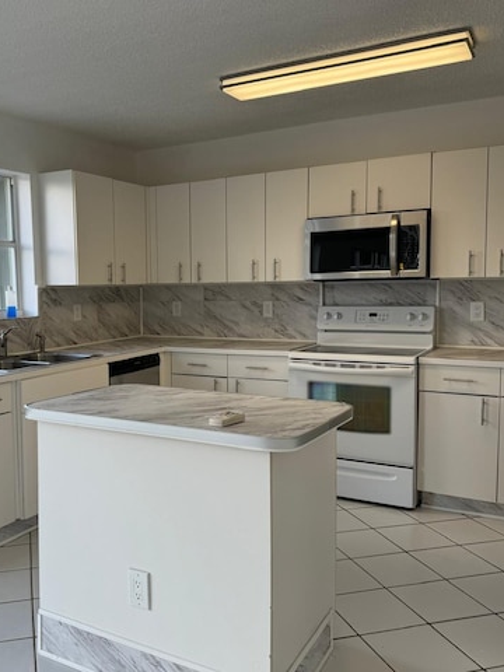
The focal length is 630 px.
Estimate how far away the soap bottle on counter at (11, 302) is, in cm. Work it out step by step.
Edge pixels: (10, 286), (11, 319)
Real span ≈ 22.5 cm
Span in pixels = sqrt((11 - 10)^2 + (319 - 286)^2) = 33 px
Distance from the camera = focal length * real span / span in pixels = 630 * 22.5 / 33 = 429.5 cm
